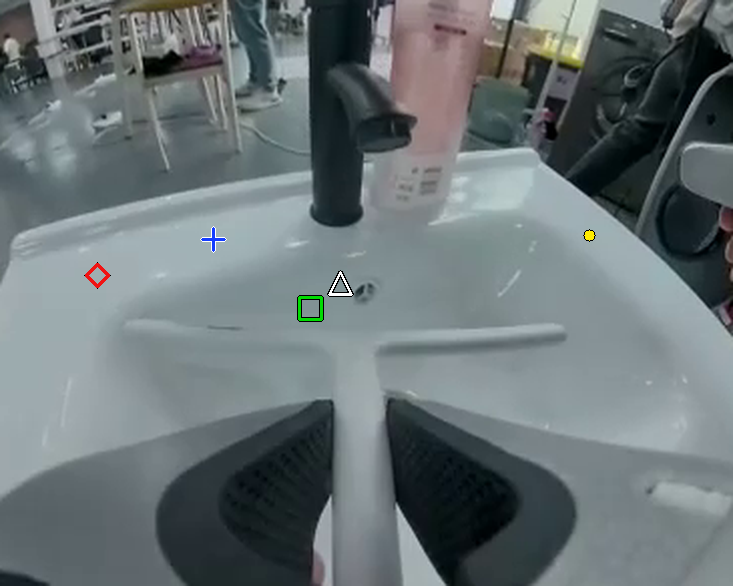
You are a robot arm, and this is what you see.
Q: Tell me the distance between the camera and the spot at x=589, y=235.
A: 0.231 m
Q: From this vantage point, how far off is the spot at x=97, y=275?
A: 0.186 m
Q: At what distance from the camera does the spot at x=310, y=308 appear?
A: 0.223 m
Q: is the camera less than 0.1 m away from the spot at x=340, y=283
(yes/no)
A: no
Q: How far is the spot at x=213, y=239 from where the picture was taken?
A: 0.219 m
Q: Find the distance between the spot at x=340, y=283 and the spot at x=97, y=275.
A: 0.190 m
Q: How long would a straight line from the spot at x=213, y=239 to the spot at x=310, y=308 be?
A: 0.093 m
